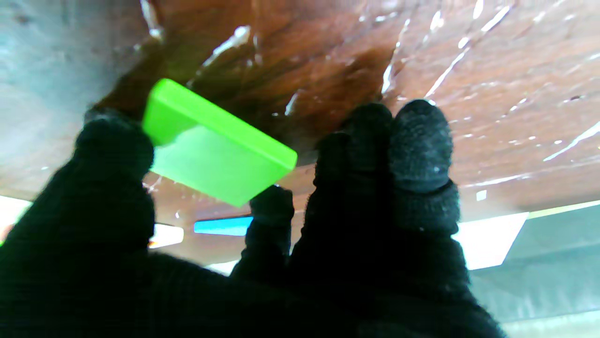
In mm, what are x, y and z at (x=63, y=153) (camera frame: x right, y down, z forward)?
(-93, -5, 98)

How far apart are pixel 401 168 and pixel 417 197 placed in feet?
0.036

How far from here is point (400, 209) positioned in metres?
0.083

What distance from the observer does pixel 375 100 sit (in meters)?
0.090

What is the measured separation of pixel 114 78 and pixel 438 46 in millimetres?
92

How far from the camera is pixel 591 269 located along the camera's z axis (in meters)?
0.381

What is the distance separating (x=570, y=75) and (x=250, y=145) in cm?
11.9

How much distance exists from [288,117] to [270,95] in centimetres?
1.4

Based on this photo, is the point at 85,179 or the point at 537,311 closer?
the point at 85,179

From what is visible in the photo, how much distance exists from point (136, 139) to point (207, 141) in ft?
0.067

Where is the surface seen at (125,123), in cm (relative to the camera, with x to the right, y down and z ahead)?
(-5.3, -1.2, 7.6)

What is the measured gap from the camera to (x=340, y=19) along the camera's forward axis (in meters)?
0.063

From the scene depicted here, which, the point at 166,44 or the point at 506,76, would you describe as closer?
the point at 166,44

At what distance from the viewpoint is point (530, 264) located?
1.342ft

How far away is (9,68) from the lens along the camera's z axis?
6.3 centimetres

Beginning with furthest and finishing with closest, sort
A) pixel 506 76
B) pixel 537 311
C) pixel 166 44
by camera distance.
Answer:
pixel 537 311 > pixel 506 76 > pixel 166 44

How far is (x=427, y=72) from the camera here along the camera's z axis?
0.273ft

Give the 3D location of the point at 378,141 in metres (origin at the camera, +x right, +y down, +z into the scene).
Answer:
(0.027, -0.009, 0.091)

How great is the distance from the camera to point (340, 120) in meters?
0.098

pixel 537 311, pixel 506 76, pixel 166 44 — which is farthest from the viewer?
pixel 537 311

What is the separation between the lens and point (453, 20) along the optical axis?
66mm

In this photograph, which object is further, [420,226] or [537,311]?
[537,311]
